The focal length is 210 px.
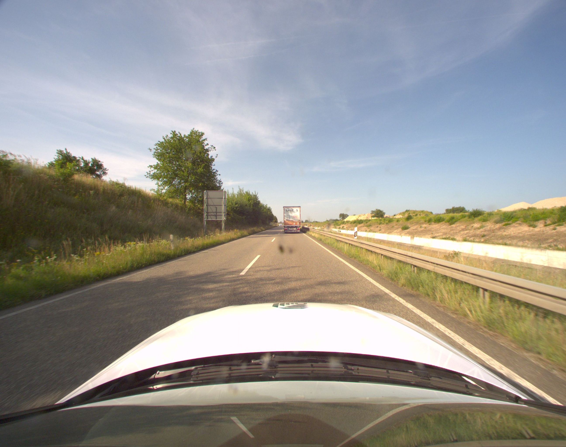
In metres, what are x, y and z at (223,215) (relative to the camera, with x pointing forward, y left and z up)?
(23.16, 6.92, 0.68)

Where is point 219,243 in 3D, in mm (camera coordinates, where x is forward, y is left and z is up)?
(16745, 5314, -1688)

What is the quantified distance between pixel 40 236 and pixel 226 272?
8075 mm

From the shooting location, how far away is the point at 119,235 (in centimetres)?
1191

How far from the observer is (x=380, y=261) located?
6.53 m

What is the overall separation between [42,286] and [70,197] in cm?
1055

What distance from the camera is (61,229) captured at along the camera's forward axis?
9.40 meters

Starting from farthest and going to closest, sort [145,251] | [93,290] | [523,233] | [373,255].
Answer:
[523,233], [145,251], [373,255], [93,290]

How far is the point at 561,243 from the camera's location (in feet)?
104

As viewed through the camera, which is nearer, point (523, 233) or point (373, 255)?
point (373, 255)

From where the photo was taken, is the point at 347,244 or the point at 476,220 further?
the point at 476,220

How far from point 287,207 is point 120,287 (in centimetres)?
2621

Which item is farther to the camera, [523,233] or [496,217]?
[496,217]

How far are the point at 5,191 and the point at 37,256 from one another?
5384mm

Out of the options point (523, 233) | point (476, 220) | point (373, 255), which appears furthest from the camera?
point (476, 220)

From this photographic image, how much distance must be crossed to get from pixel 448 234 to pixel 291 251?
5927 centimetres

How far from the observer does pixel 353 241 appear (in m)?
10.7

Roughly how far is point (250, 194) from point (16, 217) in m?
53.1

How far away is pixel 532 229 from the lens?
129 feet

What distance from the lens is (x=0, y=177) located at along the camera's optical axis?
905cm

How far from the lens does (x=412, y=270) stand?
561 centimetres

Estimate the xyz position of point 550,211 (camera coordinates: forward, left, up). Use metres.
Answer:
(40.75, -50.63, 2.08)

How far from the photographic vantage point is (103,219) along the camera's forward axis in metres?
12.2
